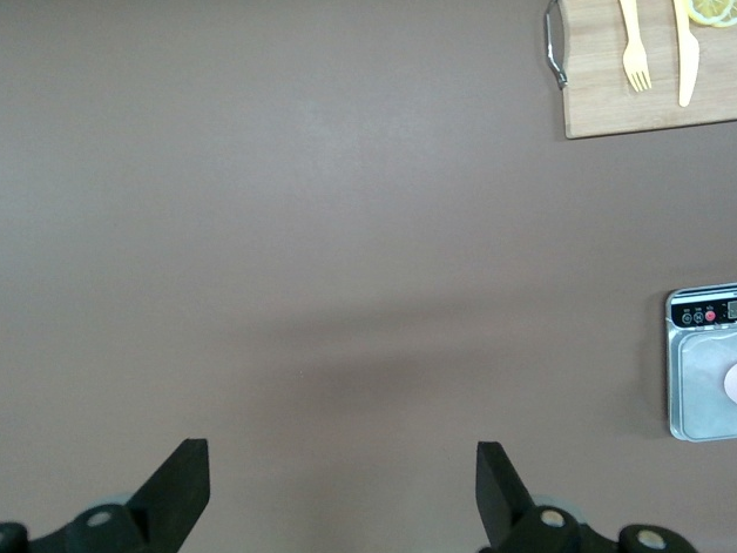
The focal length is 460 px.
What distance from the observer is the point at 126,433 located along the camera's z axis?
1.995 feet

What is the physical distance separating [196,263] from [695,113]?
2.078ft

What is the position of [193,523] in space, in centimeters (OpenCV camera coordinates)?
(-5.3, 7.4, 13.6)

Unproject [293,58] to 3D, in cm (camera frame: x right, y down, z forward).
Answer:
(-8.8, -25.9, 53.9)

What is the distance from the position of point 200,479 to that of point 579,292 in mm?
542

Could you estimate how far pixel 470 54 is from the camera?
0.54m

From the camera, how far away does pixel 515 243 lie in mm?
569

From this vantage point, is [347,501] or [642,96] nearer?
[642,96]

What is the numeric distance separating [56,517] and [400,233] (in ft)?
2.01

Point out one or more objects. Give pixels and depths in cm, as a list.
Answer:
- scale (708, 362): 55.5 cm
- board (651, 62): 52.7 cm

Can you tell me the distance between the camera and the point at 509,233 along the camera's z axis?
56.7 cm

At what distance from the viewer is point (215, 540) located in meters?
0.63

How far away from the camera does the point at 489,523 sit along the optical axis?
127 mm

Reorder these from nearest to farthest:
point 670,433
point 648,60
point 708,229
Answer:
point 648,60 < point 708,229 < point 670,433

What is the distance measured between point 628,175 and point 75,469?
820 mm

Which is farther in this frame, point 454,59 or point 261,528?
point 261,528

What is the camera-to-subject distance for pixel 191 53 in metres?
0.54

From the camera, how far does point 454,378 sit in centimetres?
59.4
